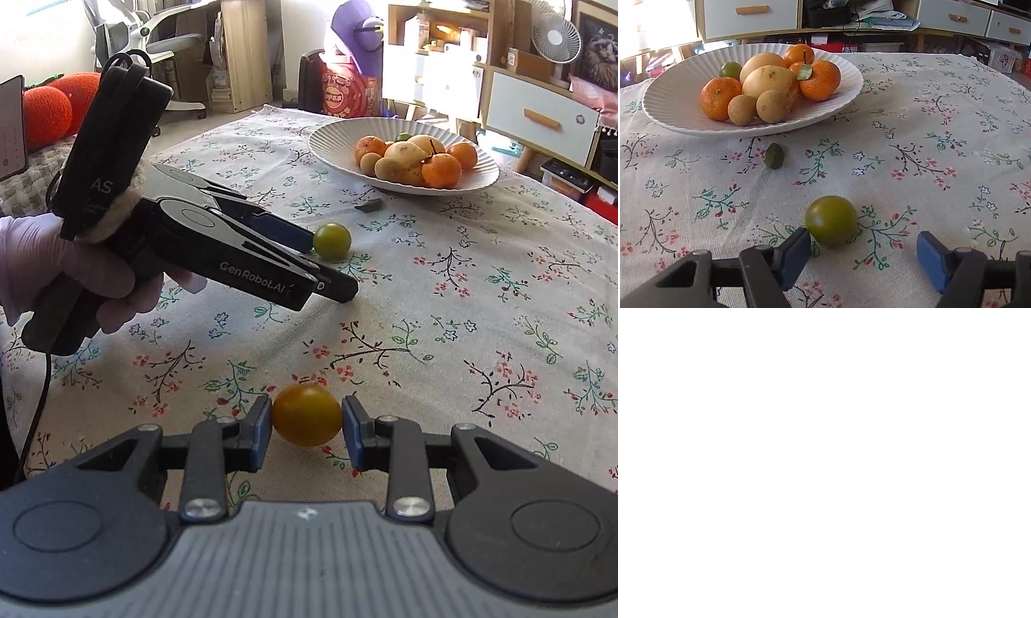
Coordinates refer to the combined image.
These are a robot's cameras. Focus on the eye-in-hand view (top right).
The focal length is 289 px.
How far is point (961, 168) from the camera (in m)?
0.230
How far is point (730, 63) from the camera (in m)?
0.267
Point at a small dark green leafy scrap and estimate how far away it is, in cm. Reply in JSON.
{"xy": [774, 156], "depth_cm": 21.9}
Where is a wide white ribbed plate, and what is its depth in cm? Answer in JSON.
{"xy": [849, 87], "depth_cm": 25.6}
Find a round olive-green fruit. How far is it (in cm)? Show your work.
Position in the image: (832, 220)
Edges: (815, 200), (850, 240)
Size in the image = sqrt((850 - 815)^2 + (240 - 200)^2) = 53 px
Real size ≈ 3.1 cm
Depth = focal length * real size / size in the image = 289 * 3.1 / 53 = 16.9 cm
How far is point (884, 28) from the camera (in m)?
1.105
